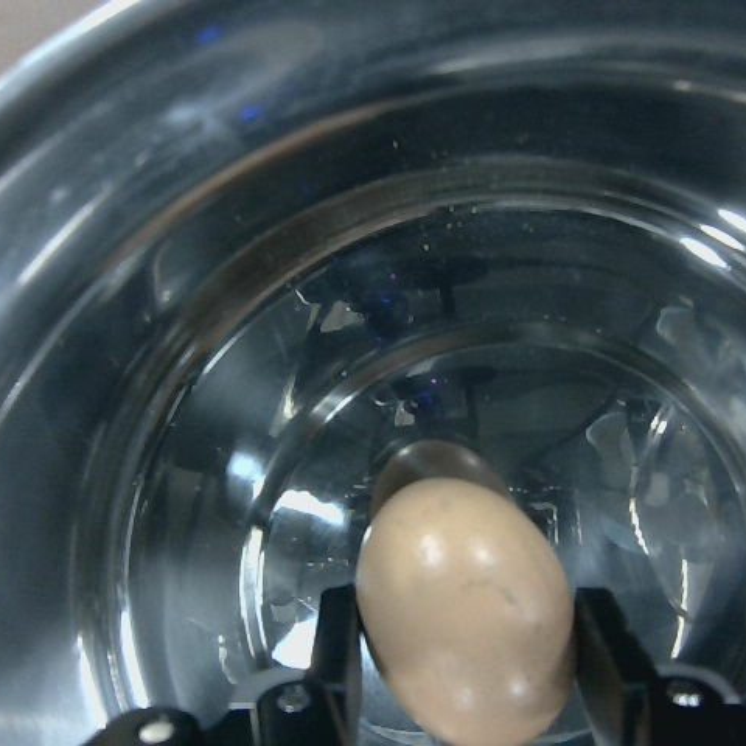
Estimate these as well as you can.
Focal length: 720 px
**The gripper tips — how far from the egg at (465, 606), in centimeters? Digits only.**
2.9

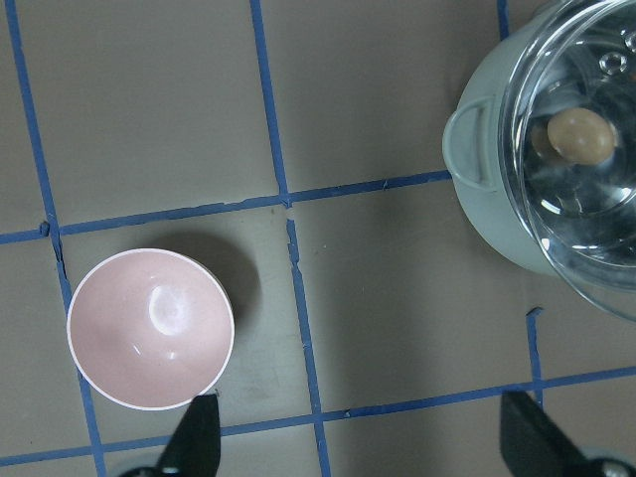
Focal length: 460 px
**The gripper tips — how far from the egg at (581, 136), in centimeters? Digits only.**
34.6

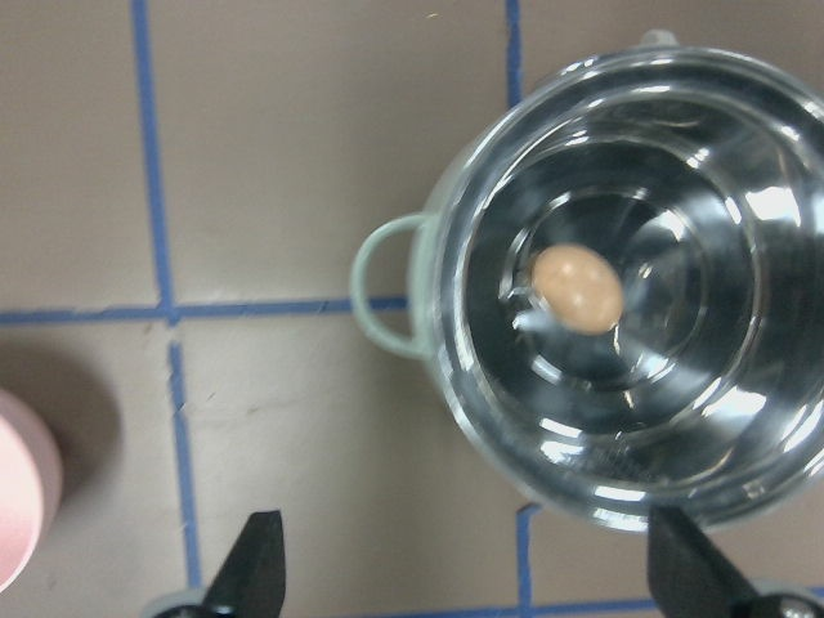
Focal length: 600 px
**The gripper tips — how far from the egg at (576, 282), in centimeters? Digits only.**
21.0

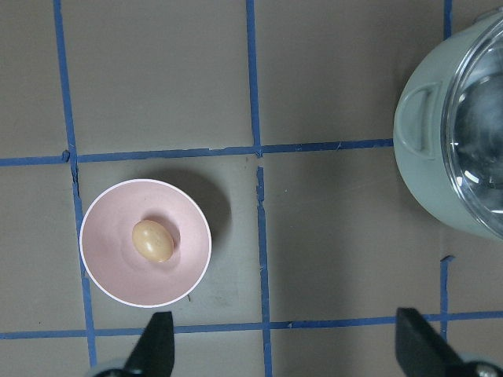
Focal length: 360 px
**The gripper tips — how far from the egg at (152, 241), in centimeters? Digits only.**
31.6

